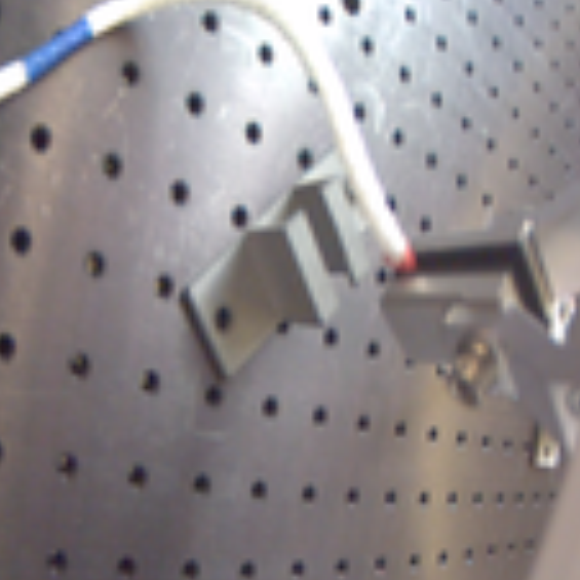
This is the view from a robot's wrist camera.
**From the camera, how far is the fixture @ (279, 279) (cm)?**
roughly 18.8 centimetres

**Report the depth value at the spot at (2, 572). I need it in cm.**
roughly 14.5 centimetres

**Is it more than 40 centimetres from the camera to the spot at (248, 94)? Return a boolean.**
false

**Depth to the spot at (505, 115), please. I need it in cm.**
roughly 29.4 centimetres

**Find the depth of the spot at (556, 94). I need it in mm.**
roughly 336 millimetres

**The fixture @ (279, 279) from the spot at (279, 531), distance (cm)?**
roughly 7.7 centimetres

